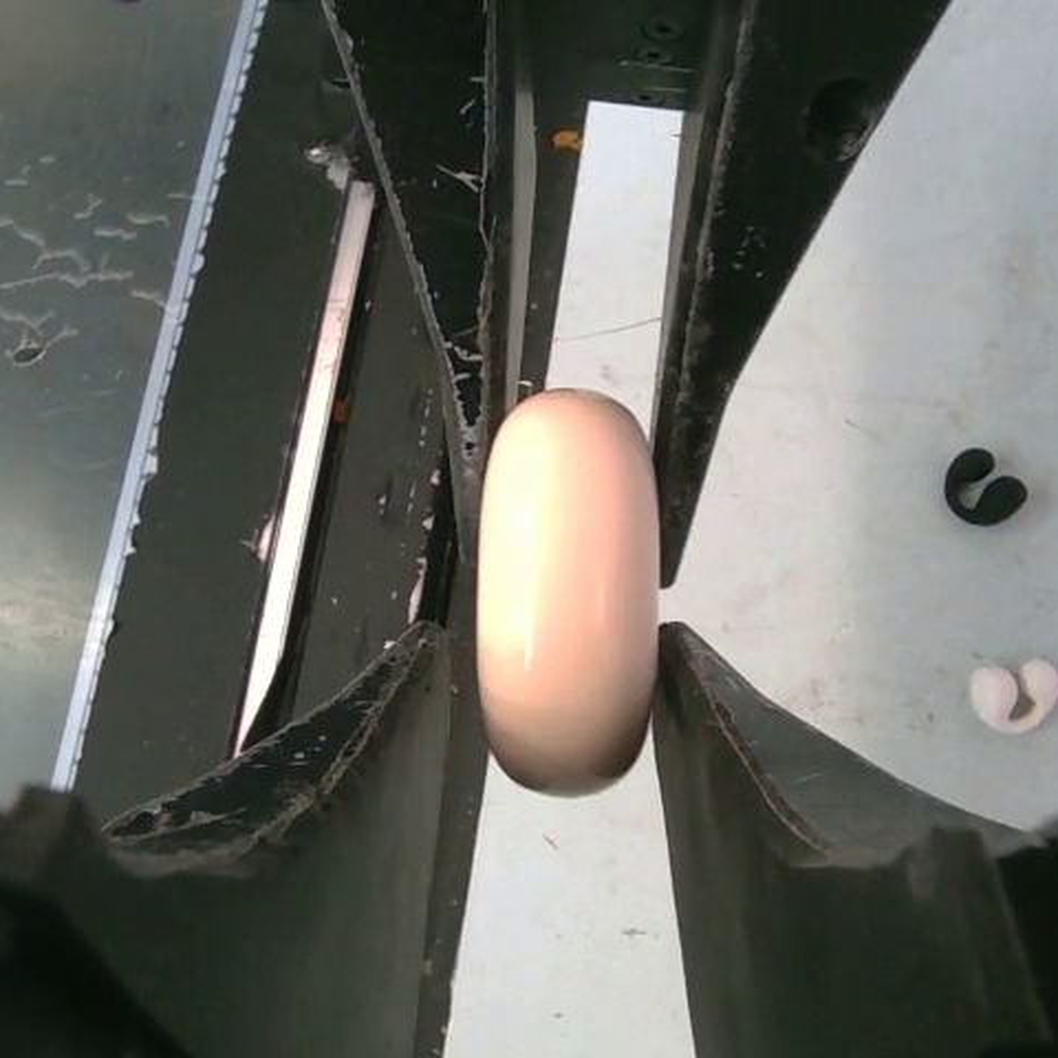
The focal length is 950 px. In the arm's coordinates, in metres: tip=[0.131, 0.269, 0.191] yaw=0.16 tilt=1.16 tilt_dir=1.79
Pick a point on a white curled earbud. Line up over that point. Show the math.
White curled earbud: at (999, 693)
Where the gripper would land: (545, 644)
Offset right in the image ≈ 0.118 m
Offset up in the image ≈ 0.006 m (measured parallel to the ground, though from here the point appears below the landing spot)
Image right, in the arm's axes = (cos(yaw), sin(yaw)) = (cos(0.16), sin(0.16)) = (0.987, 0.159)
Image up, in the arm's axes = (-sin(yaw), cos(yaw)) = (-0.159, 0.987)
Move = offset right × image right + offset up × image up = 0.118 × (0.987, 0.159) + 0.006 × (-0.159, 0.987) = (0.116, 0.025) m
New position = tip + move = (0.131, 0.269) + (0.116, 0.025) = (0.247, 0.294) m
Length of the move = √(0.116² + 0.025²) = 0.119 m
Lined up already (within 0.02 m)? 0.119 ≥ 0.02, so no
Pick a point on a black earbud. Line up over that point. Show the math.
Black earbud: at (1006, 494)
Where the gripper would land: (545, 644)
Offset right in the image ≈ 0.128 m
Offset up in the image ≈ 0.072 m
Image right, in the arm's axes = (cos(yaw), sin(yaw)) = (cos(0.16), sin(0.16)) = (0.987, 0.159)
Image up, in the arm's axes = (-sin(yaw), cos(yaw)) = (-0.159, 0.987)
Move = offset right × image right + offset up × image up = 0.128 × (0.987, 0.159) + 0.072 × (-0.159, 0.987) = (0.115, 0.091) m
New position = tip + move = (0.131, 0.269) + (0.115, 0.091) = (0.246, 0.360) m
Length of the move = √(0.115² + 0.091²) = 0.147 m
Lined up already (within 0.02 m)? 0.147 ≥ 0.02, so no
